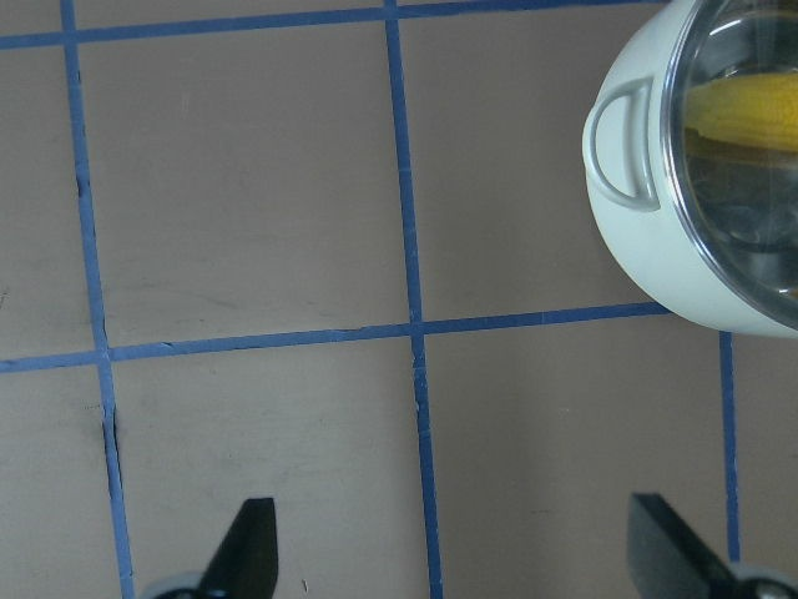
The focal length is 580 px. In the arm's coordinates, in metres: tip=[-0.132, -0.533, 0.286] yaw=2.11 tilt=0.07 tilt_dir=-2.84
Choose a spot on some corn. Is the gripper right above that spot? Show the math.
Corn: at (746, 109)
Going straight down, the gripper lands at: (413, 362)
Offset right in the image: about 0.203 m
Offset up in the image: about 0.166 m
Image right, in the arm's axes = (cos(yaw), sin(yaw)) = (cos(2.11), sin(2.11)) = (-0.513, 0.858)
Image up, in the arm's axes = (-sin(yaw), cos(yaw)) = (-0.858, -0.513)
Move = offset right * image right + offset up * image up = 0.203 * (-0.513, 0.858) + 0.166 * (-0.858, -0.513) = (-0.247, 0.089) m
New position = tip + move = (-0.132, -0.533) + (-0.247, 0.089) = (-0.379, -0.444) m
Distance to move = sqrt((-0.247)^2 + 0.089^2) = 0.263 m
Lined up (within 0.02 m)? 0.263 >= 0.02, so no
